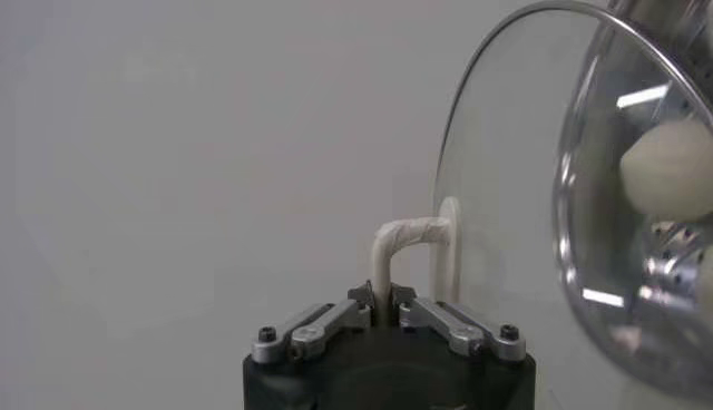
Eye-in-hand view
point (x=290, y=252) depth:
22.3 in
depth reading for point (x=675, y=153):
10.0 in
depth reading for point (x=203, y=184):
22.5 in
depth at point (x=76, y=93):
22.9 in
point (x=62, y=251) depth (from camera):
23.5 in
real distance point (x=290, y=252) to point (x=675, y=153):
18.3 in
